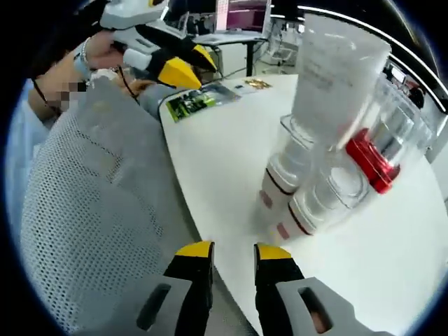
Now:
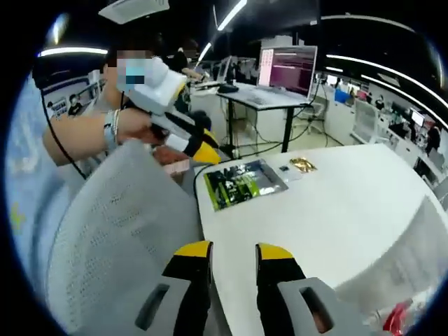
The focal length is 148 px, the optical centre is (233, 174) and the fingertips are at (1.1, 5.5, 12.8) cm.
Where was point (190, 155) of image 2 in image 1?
[155, 75]
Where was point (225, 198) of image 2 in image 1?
[183, 112]
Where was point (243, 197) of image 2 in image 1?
[200, 108]
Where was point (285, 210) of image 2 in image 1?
[238, 113]
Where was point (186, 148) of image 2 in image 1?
[149, 64]
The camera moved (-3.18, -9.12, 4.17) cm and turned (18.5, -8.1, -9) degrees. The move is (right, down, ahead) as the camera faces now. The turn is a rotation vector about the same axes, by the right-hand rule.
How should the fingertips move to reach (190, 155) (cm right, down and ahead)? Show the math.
In image 1: (155, 75)
Lens distortion: too large to triangulate
Depth ~ 22.8 cm
Right of the camera ~ -6.8 cm
Down from the camera ~ -3.1 cm
From the fingertips = (right, down, depth) - fingertips = (-6.8, -3.1, 22.8) - (1.1, 5.5, 12.8) = (-7.9, -8.6, 10.0) cm
If I closed now, would that point be between the fingertips? no
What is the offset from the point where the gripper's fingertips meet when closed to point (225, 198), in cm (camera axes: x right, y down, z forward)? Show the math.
In image 1: (183, 112)
Lens distortion: too large to triangulate
Depth ~ 28.4 cm
Right of the camera = (x - centre x) * depth / focal length = (225 - 233) * 28.4 / 148 = -1.5 cm
Down from the camera = (y - centre y) * depth / focal length = (198 - 174) * 28.4 / 148 = 4.6 cm
From the fingertips = (right, down, depth) - fingertips = (-1.5, 4.6, 28.4) - (1.1, 5.5, 12.8) = (-2.6, -0.9, 15.6) cm
If I closed now, would that point be between the fingertips? no
